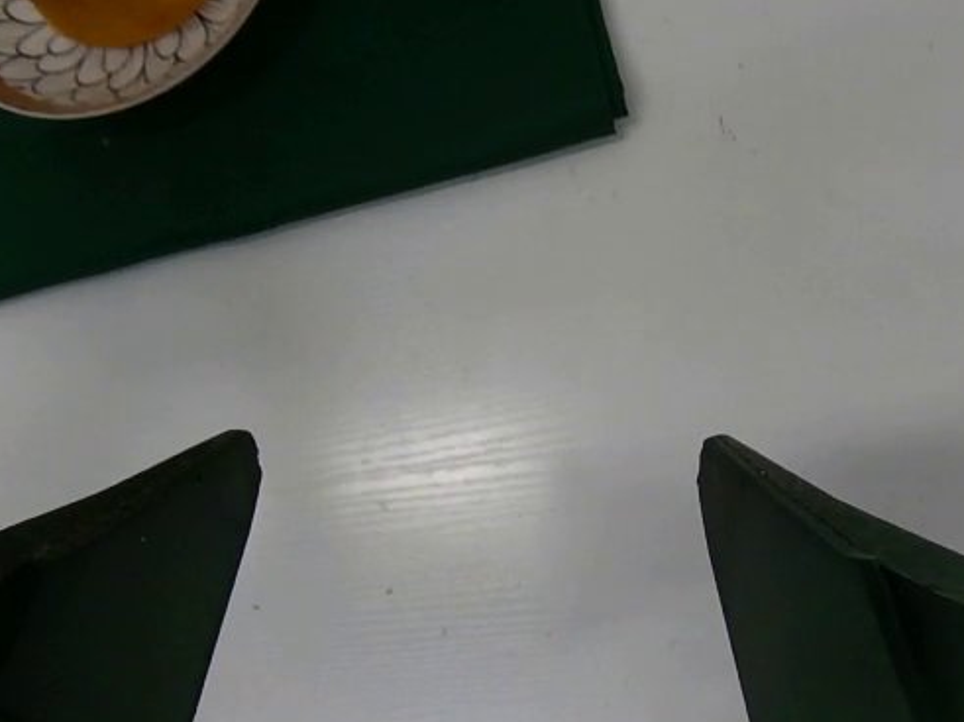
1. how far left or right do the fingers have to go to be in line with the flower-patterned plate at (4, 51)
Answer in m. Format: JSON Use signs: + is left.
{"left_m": 0.258}
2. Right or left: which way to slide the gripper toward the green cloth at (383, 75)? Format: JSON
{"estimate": "left"}
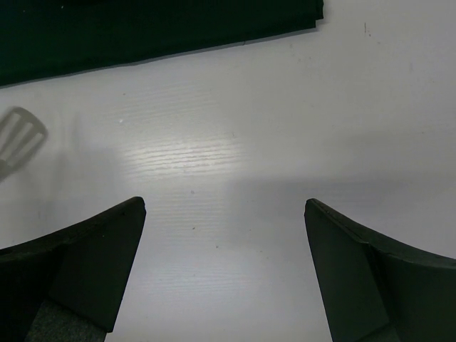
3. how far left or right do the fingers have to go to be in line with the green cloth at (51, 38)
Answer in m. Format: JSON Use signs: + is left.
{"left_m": 0.192}
